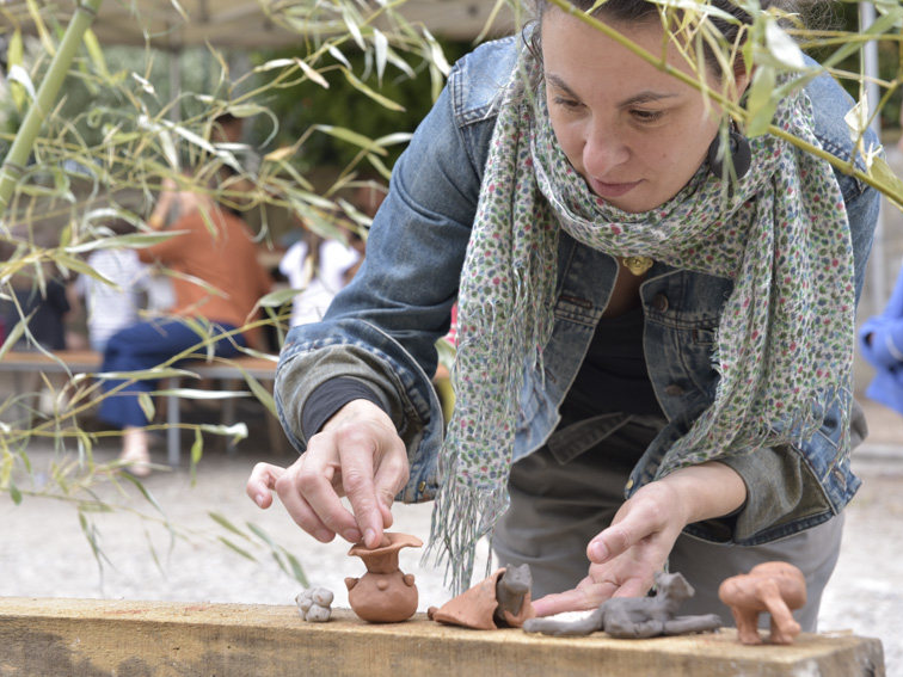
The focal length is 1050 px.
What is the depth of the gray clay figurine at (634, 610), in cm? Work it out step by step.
Opposite edges: (538, 631), (713, 614)
Actual span ≈ 18.4 cm
Span in pixels = sqrt((713 - 538)^2 + (631 - 614)^2) = 176 px
Distance = focal length * actual span / span in pixels = 1050 * 18.4 / 176 = 109.8 cm
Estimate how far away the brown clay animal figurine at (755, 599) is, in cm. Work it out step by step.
Opposite edges: (719, 597), (806, 597)
Actual span ≈ 8.5 cm
Span in pixels = 806 - 719 = 87 px
Distance = focal length * actual span / span in pixels = 1050 * 8.5 / 87 = 102.6 cm
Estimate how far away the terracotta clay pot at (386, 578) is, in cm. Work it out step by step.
Opposite edges: (386, 532), (386, 623)
Actual span ≈ 10.6 cm
Span in pixels = 623 - 532 = 91 px
Distance = focal length * actual span / span in pixels = 1050 * 10.6 / 91 = 122.3 cm
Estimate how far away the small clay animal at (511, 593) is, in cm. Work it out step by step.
Opposite edges: (507, 565), (506, 621)
Actual span ≈ 6.3 cm
Span in pixels = sqrt((507 - 506)^2 + (621 - 565)^2) = 56 px
Distance = focal length * actual span / span in pixels = 1050 * 6.3 / 56 = 118.1 cm
